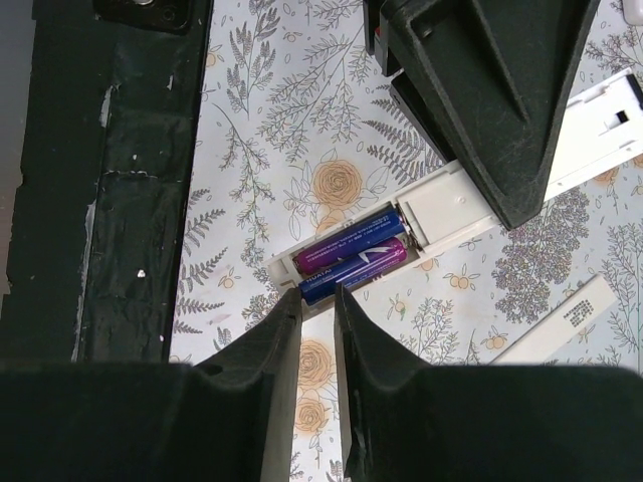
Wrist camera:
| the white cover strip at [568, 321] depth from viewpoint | 0.34 meters. |
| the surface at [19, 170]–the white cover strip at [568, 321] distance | 0.46 meters. |
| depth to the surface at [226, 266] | 0.31 meters. |
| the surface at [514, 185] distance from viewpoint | 0.14 meters. |
